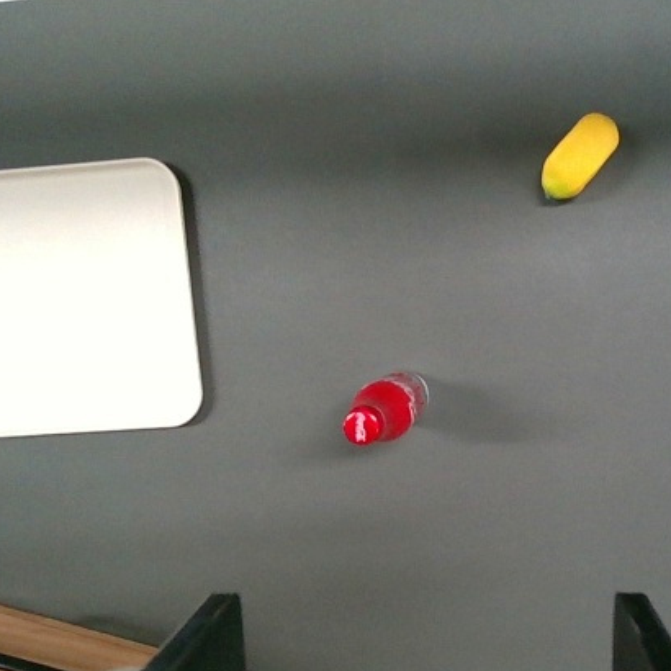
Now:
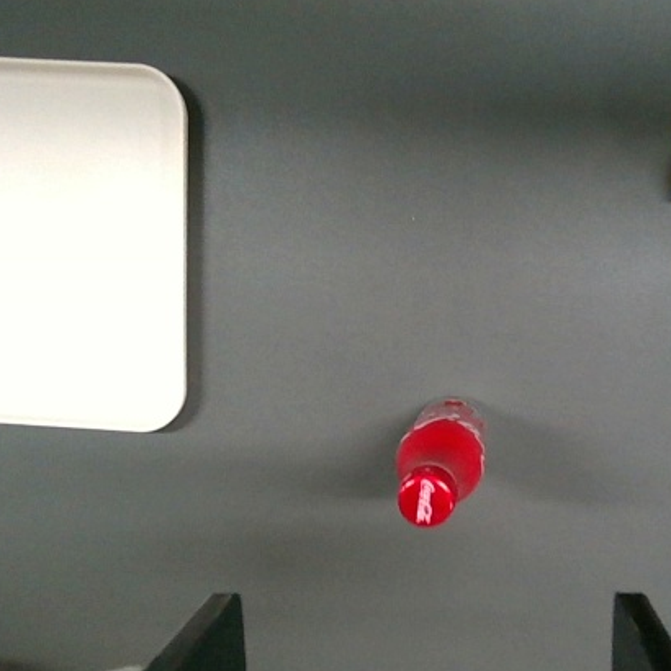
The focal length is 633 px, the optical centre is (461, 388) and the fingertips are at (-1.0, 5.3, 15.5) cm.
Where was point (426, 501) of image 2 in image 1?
[361, 427]
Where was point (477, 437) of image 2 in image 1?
[407, 392]
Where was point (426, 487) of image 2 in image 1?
[360, 417]
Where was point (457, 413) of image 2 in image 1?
[394, 377]
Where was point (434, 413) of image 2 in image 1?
[377, 379]
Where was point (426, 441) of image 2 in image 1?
[365, 394]
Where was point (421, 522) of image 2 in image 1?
[360, 441]
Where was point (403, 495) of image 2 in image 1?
[346, 426]
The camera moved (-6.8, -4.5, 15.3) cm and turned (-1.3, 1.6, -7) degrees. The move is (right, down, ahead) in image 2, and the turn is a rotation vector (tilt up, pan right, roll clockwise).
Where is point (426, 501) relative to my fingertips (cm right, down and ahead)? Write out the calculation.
In image 1: (361, 427)
Lens distortion: small
With the camera's turn undone = (361, 427) rotated by (1.3, -1.6, 7) degrees = (340, 399)
Shift in y = 399 − 501 = -102 px
Pixels from centre = 399 − 388 = 11 px
Depth = (focal length × move down − pixels from centre × move ahead) / shift = (633 × (-4.5) − 11 × 15.3) / (-102) = (-2848.5 − 168.3) / (-102) = -3016.8 / (-102) = 29.6 cm
Right of the camera = (x − centre x) × depth / focal length = (426 − 461) × 29.6 / 633 = -1.6 cm
Down from the camera = (y − centre y) × depth / focal length = (501 − 388) × 29.6 / 633 = 5.3 cm
Offset = (right, down, depth) − fingertips = (-1.6, 5.3, 29.6) − (-1.0, 5.3, 15.5) = (-0.6, 0.0, 14.1) cm
Would closing now pinch that exact spot? no
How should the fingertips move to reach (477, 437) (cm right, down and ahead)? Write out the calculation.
In image 1: (407, 392)
Lens distortion: small
With the camera's turn undone = (407, 392) rotated by (1.3, -1.6, 7) degrees = (390, 370)
Shift in x = 390 − 477 = -87 px
Pixels from centre = 390 − 461 = -71 px
Depth = (focal length × move right − pixels from centre × move ahead) / shift = (633 × (-6.8) − (-71) × 15.3) / (-87) = (-4304.4 − (-1086.3)) / (-87) = -3218.1 / (-87) = 37.0 cm
Right of the camera = (x − centre x) × depth / focal length = (477 − 461) × 37.0 / 633 = 0.9 cm
Down from the camera = (y − centre y) × depth / focal length = (437 − 388) × 37.0 / 633 = 2.9 cm
Offset = (right, down, depth) − fingertips = (0.9, 2.9, 37.0) − (-1.0, 5.3, 15.5) = (1.9, -2.4, 21.5) cm
Would closing now pinch that exact spot? no
